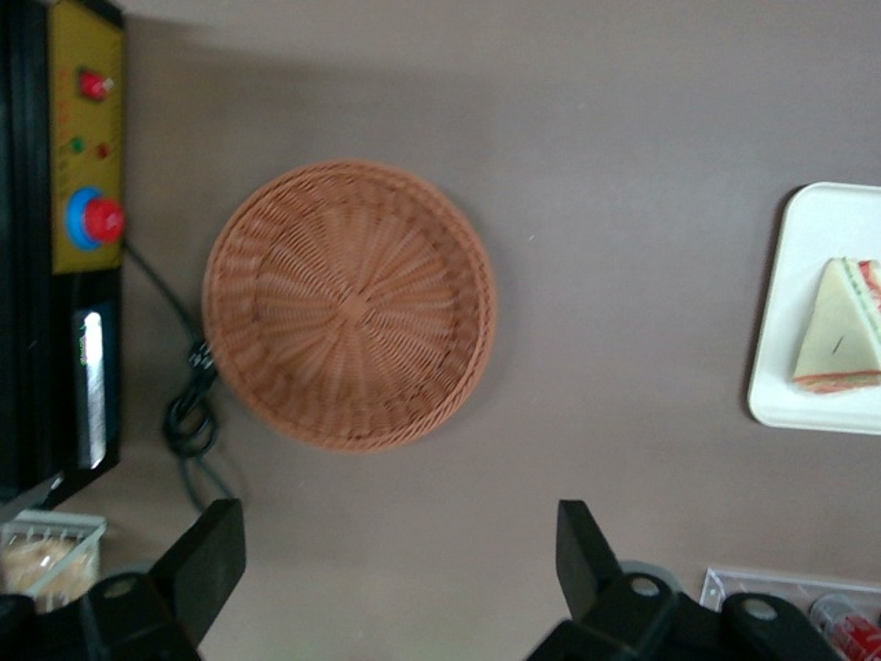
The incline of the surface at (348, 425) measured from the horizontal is 50 deg.
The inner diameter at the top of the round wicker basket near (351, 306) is 27.4 cm.
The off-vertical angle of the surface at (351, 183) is 32 deg.
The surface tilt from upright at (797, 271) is 89 deg.
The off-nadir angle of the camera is 10 deg.
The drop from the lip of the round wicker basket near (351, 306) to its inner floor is 4.4 cm.
